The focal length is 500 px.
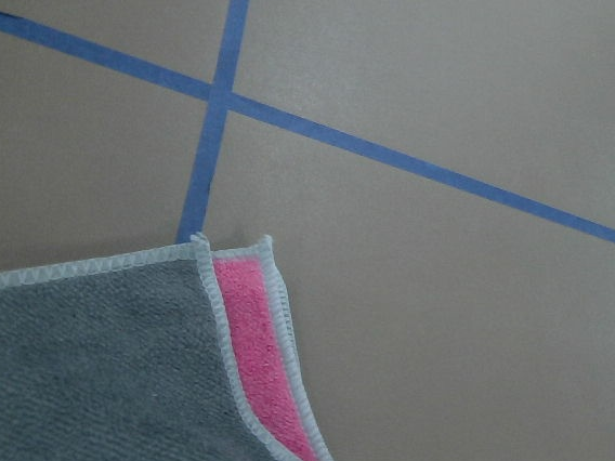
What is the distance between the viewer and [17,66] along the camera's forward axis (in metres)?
0.21

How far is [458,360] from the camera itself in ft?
0.86

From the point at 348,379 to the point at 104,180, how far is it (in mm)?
139

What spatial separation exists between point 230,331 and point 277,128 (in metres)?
0.10

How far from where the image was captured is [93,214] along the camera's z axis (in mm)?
207

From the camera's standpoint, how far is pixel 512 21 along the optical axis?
0.36 metres

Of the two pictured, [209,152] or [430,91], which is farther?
[430,91]

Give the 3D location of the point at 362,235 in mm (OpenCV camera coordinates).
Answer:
(28, 3, 259)

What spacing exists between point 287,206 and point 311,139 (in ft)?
0.14

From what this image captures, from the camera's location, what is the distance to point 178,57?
0.802 ft

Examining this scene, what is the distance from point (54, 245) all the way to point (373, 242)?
0.481 feet

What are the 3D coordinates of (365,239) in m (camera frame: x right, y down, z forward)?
(0.030, 0.005, 0.260)

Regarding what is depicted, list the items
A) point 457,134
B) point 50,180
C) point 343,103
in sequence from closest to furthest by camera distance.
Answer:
point 50,180 → point 343,103 → point 457,134

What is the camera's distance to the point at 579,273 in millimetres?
321

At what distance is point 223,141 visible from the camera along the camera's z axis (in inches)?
9.50

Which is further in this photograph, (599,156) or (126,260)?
(599,156)

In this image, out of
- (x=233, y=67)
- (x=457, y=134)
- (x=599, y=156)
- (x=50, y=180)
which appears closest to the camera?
(x=50, y=180)

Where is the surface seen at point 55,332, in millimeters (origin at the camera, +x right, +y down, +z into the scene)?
(-92, 37, 186)

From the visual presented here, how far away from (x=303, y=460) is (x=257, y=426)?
0.03m

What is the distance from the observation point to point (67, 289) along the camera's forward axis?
0.19m

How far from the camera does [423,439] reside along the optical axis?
242 millimetres

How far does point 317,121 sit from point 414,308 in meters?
0.11

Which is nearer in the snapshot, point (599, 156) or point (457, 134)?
point (457, 134)
